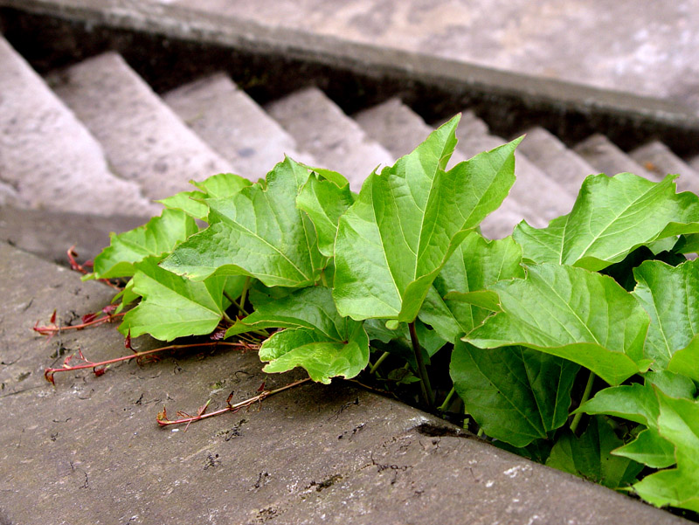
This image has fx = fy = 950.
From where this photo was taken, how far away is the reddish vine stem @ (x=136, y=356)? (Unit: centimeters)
66.4
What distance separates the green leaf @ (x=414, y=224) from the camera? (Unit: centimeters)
53.7
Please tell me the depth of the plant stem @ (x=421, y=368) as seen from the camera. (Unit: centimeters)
55.4
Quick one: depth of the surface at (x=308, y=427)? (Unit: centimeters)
55.6
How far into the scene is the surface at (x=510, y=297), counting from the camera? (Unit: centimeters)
50.0
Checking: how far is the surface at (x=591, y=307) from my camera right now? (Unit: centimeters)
50.2
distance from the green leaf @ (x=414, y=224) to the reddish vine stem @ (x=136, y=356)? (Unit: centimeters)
24.1
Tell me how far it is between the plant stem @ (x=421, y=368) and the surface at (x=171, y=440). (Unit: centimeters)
15.9
